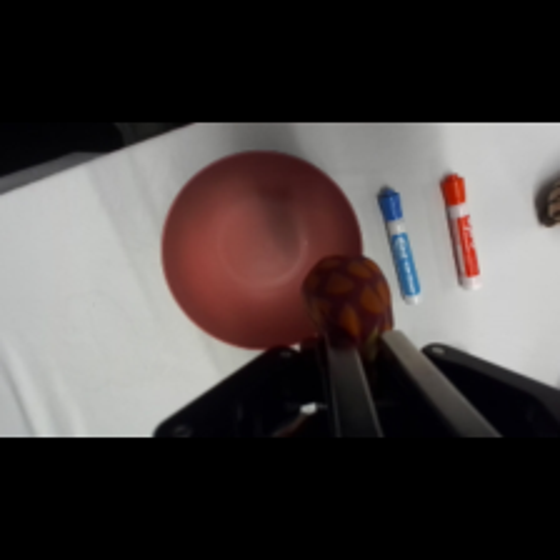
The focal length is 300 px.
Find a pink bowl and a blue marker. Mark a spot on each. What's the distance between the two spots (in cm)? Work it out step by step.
Pink bowl: pixel (241, 241), depth ≈ 31.3 cm
Blue marker: pixel (388, 201), depth ≈ 29.5 cm
Difference in the image plane ≈ 15.1 cm
Depth difference = 31.3 − 29.5 = 1.8 cm
Total distance = √(difference in the image plane² + depth difference²) = √(15.1² + 1.8²) = 15.2 cm
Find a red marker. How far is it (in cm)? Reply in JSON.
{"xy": [453, 188], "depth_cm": 29.5}
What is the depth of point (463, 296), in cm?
33.8
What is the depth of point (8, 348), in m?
0.337
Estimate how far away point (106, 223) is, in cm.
30.5
